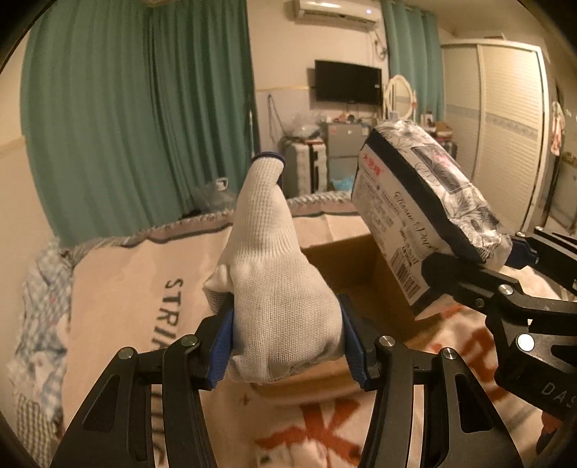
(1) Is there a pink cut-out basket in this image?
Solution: No.
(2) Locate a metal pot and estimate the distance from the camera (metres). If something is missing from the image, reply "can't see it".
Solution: can't see it
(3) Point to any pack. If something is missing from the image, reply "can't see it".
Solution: x=426, y=202
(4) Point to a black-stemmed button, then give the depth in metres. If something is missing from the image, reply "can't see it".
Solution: can't see it
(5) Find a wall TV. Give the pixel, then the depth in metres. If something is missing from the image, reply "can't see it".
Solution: x=348, y=80, 1.643 metres
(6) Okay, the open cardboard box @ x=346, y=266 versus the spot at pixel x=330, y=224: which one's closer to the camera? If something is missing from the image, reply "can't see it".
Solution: Looks like the open cardboard box @ x=346, y=266.
